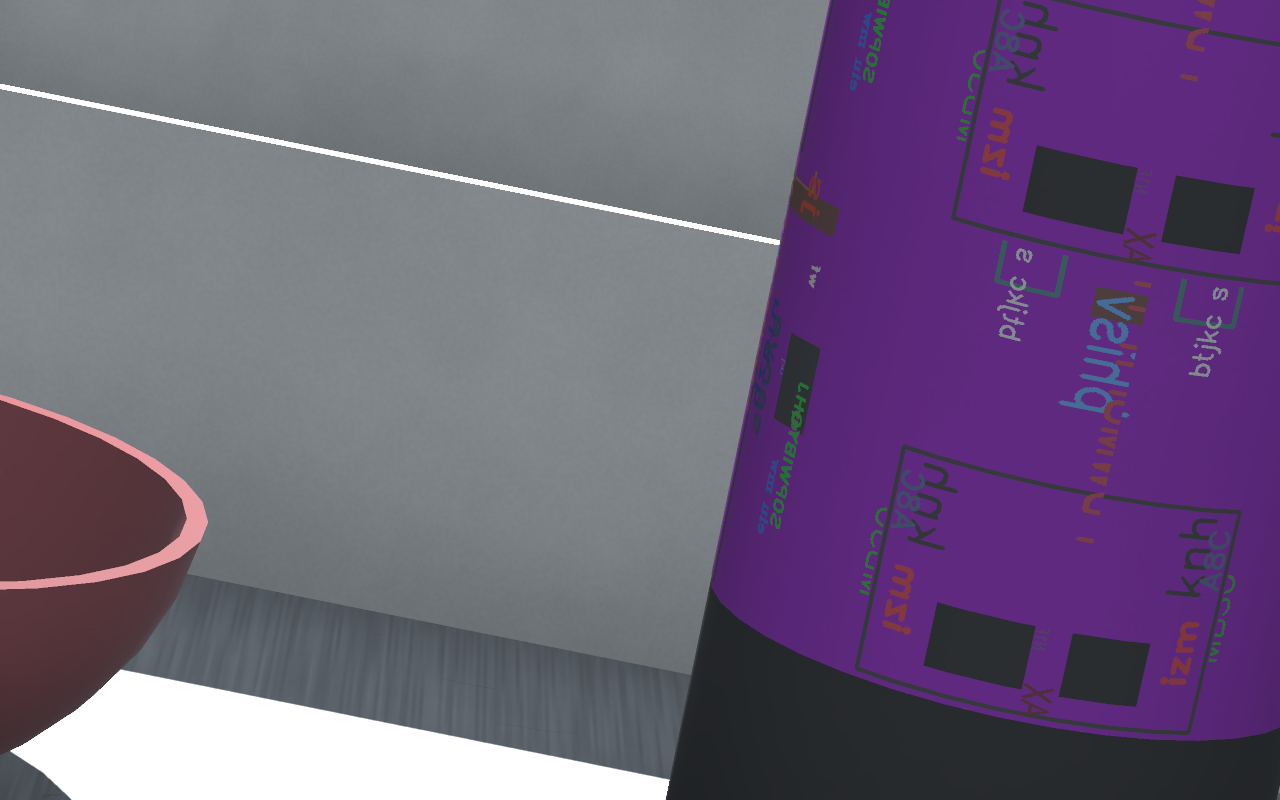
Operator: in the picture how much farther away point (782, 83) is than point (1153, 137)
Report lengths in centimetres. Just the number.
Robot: 53.2
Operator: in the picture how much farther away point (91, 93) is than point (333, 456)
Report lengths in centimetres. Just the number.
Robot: 39.0
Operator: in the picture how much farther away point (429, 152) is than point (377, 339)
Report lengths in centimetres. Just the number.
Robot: 39.4
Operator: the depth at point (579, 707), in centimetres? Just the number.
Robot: 71.6
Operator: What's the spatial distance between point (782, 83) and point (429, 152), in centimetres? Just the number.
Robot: 9.2
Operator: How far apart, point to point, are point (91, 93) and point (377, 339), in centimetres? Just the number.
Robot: 41.1
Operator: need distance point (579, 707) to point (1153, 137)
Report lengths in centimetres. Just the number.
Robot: 17.0
